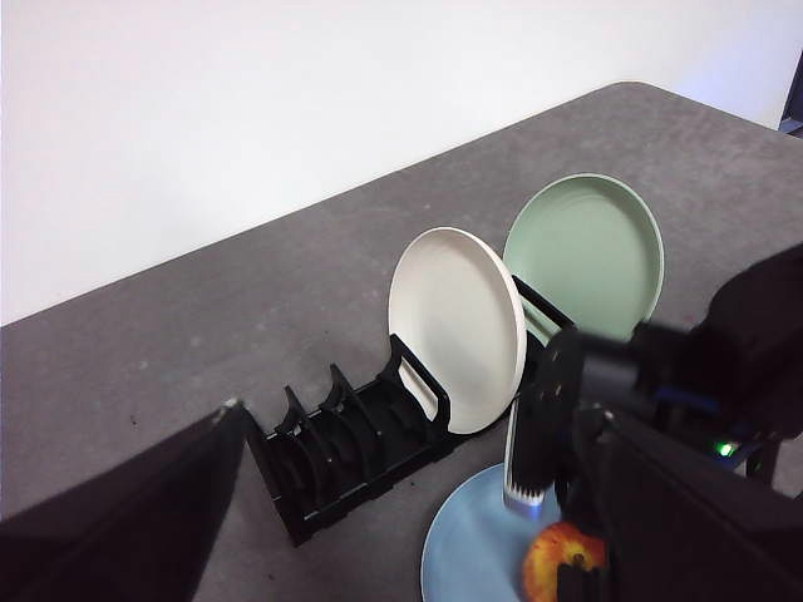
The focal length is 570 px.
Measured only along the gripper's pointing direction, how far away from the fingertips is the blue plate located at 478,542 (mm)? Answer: The blue plate located at 478,542 is 275 millimetres ahead.
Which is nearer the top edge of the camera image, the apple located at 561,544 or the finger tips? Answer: The finger tips are closer to the top edge than the apple located at 561,544.
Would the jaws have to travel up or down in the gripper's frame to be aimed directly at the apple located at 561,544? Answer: Move down.
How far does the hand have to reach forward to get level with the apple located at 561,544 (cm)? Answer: Approx. 21.1 centimetres.
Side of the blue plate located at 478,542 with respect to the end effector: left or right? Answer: Right.
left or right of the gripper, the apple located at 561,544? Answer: I'm going with right.
